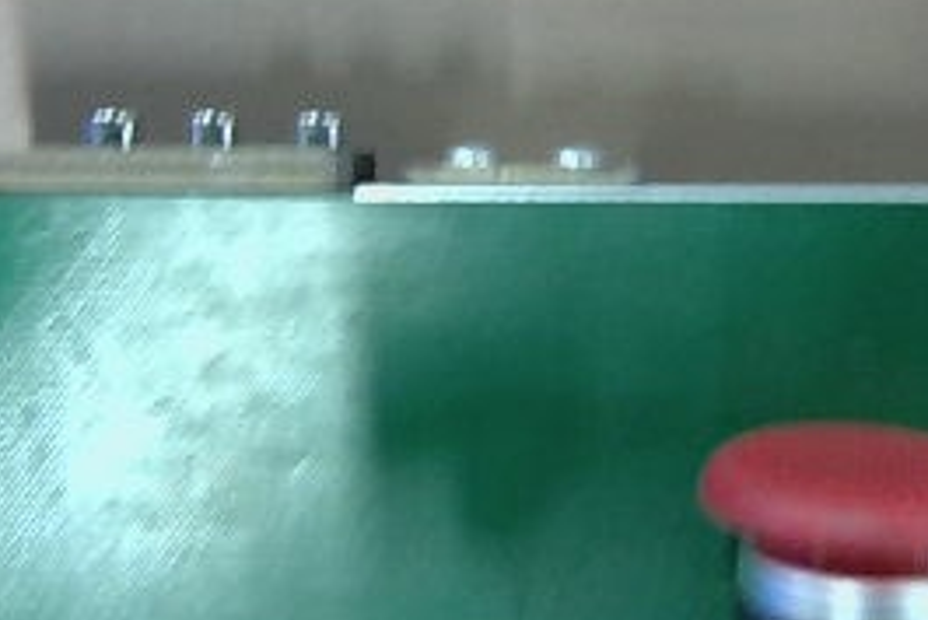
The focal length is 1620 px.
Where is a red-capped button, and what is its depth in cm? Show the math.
Pixel: (873, 502)
Endpoints: (859, 425), (859, 576)
Apparent size = 576 − 425 = 151 px
Physical size ≈ 2.1 cm
Depth = focal length × physical size / apparent size = 1620 × 2.1 / 151 = 22.5 cm
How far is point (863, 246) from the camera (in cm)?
22.0
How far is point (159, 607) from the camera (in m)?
0.227
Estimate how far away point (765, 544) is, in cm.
21.9
